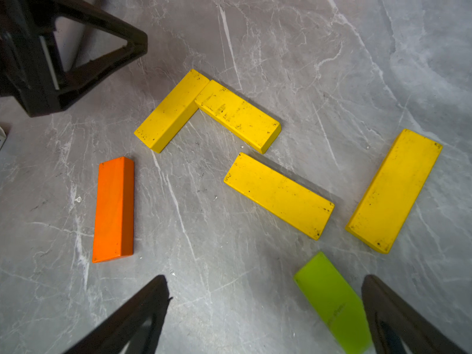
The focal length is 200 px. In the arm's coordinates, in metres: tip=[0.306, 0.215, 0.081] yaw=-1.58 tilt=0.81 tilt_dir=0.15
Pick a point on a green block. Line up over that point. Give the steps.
Green block: pixel (334, 300)
Going straight down, the gripper lands at: (279, 271)
Error right in the picture ≈ 0.039 m
Error up in the picture ≈ -0.016 m
Picture right, in the arm's axes = (cos(yaw), sin(yaw)) = (cos(-1.58), sin(-1.58)) = (-0.009, -1.000)
Picture up, in the arm's axes = (-sin(yaw), cos(yaw)) = (1.000, -0.009)
Move = error right × picture right + error up × picture up = 0.039 × (-0.009, -1.000) + (-0.016) × (1.000, -0.009) = (-0.016, -0.039) m
Goal = tip + move = (0.306, 0.215) + (-0.016, -0.039) = (0.290, 0.176) m
Distance to move = √((-0.016)² + (-0.039)²) = 0.042 m
Already lined up (within 0.02 m)? 0.042 ≥ 0.02, so no
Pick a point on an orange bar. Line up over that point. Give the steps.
Orange bar: pixel (116, 175)
Going straight down, the gripper lands at: (279, 271)
Error right in the picture ≈ -0.158 m
Error up in the picture ≈ 0.077 m
Picture right, in the arm's axes = (cos(yaw), sin(yaw)) = (cos(-1.58), sin(-1.58)) = (-0.009, -1.000)
Picture up, in the arm's axes = (-sin(yaw), cos(yaw)) = (1.000, -0.009)
Move = error right × picture right + error up × picture up = -0.158 × (-0.009, -1.000) + 0.077 × (1.000, -0.009) = (0.078, 0.157) m
Goal = tip + move = (0.306, 0.215) + (0.078, 0.157) = (0.384, 0.372) m
Distance to move = √(0.078² + 0.157²) = 0.175 m
Already lined up (within 0.02 m)? 0.175 ≥ 0.02, so no
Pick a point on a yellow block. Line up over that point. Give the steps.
Yellow block: pixel (375, 223)
Going straight down, the gripper lands at: (279, 271)
Error right in the picture ≈ 0.073 m
Error up in the picture ≈ 0.033 m
Picture right, in the arm's axes = (cos(yaw), sin(yaw)) = (cos(-1.58), sin(-1.58)) = (-0.009, -1.000)
Picture up, in the arm's axes = (-sin(yaw), cos(yaw)) = (1.000, -0.009)
Move = error right × picture right + error up × picture up = 0.073 × (-0.009, -1.000) + 0.033 × (1.000, -0.009) = (0.032, -0.073) m
Goal = tip + move = (0.306, 0.215) + (0.032, -0.073) = (0.338, 0.142) m
Distance to move = √(0.032² + (-0.073)²) = 0.080 m
Already lined up (within 0.02 m)? 0.080 ≥ 0.02, so no
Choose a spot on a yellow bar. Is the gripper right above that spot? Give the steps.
Yellow bar: pixel (171, 114)
Going straight down, the gripper lands at: (279, 271)
Error right in the picture ≈ -0.107 m
Error up in the picture ≈ 0.134 m
Picture right, in the arm's axes = (cos(yaw), sin(yaw)) = (cos(-1.58), sin(-1.58)) = (-0.009, -1.000)
Picture up, in the arm's axes = (-sin(yaw), cos(yaw)) = (1.000, -0.009)
Move = error right × picture right + error up × picture up = -0.107 × (-0.009, -1.000) + 0.134 × (1.000, -0.009) = (0.135, 0.106) m
Goal = tip + move = (0.306, 0.215) + (0.135, 0.106) = (0.441, 0.321) m
Distance to move = √(0.135² + 0.106²) = 0.172 m
Lined up (within 0.02 m)? 0.172 ≥ 0.02, so no
